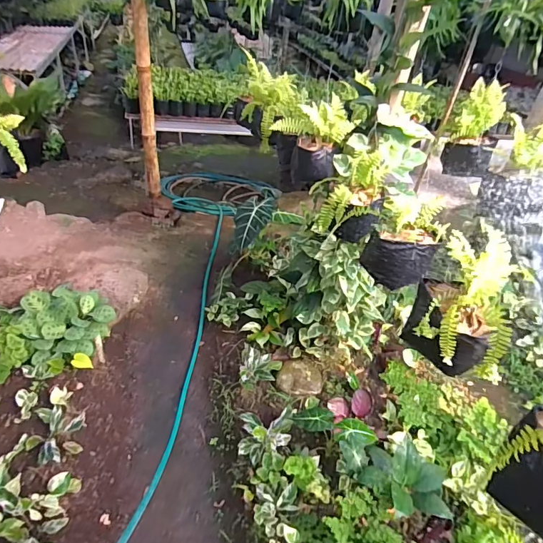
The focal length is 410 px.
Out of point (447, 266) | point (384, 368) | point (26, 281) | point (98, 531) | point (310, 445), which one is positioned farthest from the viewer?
point (26, 281)

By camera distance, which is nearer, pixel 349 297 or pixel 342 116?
pixel 342 116

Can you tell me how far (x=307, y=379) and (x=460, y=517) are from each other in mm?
647

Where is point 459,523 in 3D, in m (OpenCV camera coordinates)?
(0.563, 0.762, 1.290)

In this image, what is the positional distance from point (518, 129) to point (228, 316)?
49.61 inches

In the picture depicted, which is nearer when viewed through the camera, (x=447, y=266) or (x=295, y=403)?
(x=447, y=266)

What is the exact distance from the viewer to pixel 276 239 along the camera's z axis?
229.4 cm

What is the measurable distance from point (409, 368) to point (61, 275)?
5.396 ft

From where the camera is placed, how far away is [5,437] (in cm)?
125.3

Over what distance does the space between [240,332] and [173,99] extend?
1568 mm

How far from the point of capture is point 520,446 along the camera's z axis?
0.549m

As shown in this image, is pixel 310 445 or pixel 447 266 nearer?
pixel 447 266

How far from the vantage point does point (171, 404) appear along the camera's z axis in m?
1.595

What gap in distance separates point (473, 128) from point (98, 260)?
5.840 ft

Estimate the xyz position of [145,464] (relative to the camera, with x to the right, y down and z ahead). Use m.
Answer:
(-0.440, 0.672, 1.410)

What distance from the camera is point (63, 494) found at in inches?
46.16

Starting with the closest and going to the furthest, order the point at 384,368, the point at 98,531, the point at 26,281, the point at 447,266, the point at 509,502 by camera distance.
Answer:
the point at 509,502, the point at 447,266, the point at 98,531, the point at 384,368, the point at 26,281

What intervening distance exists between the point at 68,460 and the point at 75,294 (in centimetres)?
65.6

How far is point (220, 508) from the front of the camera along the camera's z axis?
1.328m

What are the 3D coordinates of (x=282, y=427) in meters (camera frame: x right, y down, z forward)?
(0.033, 0.539, 1.426)

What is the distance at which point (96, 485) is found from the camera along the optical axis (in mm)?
1290

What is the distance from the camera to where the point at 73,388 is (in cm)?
146.0

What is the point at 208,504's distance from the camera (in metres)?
1.343
